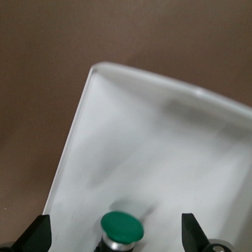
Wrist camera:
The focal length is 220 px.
### By how much should the gripper move forward to bring its tips level with the button seen at 122,227? No need to be exact.
About 1 inch, forward only.

